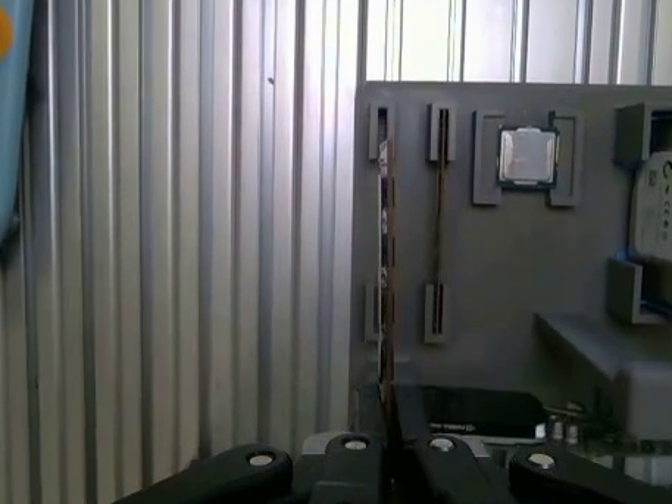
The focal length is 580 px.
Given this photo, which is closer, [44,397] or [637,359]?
[637,359]

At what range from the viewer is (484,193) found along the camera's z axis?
13.75 inches

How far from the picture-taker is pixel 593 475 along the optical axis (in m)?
0.102

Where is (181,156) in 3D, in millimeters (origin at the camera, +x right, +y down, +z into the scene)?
(-99, -62, 373)

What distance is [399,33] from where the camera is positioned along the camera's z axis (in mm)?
355

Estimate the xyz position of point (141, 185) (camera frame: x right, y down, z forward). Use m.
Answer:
(-0.126, -0.043, 0.378)

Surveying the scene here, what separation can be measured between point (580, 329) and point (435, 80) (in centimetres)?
17.2

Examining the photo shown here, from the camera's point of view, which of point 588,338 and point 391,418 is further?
point 588,338

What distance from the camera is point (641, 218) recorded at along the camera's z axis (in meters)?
0.336

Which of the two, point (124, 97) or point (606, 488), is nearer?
point (606, 488)

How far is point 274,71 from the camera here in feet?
1.189

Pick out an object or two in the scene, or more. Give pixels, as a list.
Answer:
- ram (385, 306)

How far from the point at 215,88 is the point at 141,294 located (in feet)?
0.469

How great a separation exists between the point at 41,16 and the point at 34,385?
9.71 inches

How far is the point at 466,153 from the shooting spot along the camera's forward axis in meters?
0.353

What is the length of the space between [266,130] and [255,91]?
2.5cm

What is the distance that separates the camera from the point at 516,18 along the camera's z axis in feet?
1.147

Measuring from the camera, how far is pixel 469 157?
13.91 inches
